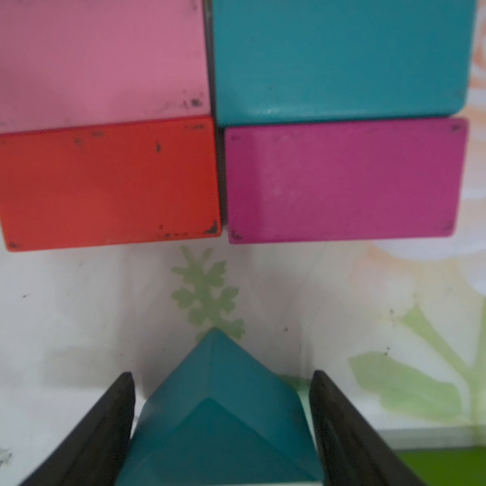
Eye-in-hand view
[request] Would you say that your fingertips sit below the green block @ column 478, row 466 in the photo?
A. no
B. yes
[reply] A
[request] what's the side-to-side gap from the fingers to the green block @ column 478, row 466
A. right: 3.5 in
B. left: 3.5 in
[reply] A
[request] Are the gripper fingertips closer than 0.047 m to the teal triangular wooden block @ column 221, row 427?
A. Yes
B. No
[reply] A
